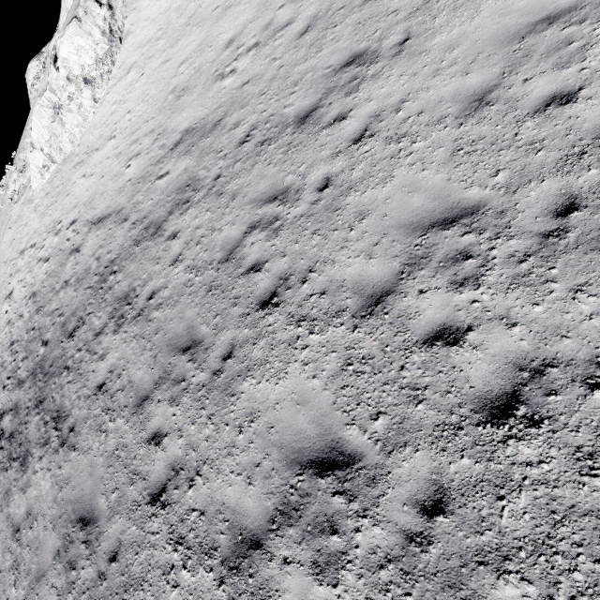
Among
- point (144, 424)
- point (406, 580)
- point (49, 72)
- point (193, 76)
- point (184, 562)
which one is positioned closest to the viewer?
point (406, 580)

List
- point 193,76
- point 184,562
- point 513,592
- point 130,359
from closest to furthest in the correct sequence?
point 513,592 < point 184,562 < point 130,359 < point 193,76

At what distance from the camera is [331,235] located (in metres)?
5.86

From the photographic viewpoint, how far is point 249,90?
10031 millimetres

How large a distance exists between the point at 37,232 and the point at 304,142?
20.9m

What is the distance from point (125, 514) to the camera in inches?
228

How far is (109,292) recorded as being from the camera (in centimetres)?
1041

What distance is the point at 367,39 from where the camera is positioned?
25.4ft

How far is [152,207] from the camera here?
11.0m

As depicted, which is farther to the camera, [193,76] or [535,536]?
[193,76]

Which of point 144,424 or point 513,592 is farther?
point 144,424

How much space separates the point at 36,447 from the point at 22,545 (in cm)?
258

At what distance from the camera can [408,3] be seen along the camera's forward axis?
7418 millimetres

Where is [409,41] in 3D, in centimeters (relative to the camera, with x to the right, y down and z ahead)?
(252, -597, 693)

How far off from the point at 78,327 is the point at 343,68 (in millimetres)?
11903

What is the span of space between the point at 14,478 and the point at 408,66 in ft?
51.1

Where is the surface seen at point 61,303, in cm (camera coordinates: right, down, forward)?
(-1029, 14, 1294)

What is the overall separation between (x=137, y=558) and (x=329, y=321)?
5287 mm

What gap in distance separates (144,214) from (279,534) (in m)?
11.0

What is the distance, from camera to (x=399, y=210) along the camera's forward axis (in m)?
5.29

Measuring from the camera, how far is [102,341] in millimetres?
9281

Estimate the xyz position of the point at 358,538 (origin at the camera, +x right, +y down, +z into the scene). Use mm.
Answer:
(711, 2897, 3643)

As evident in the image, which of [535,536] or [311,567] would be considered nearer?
[535,536]
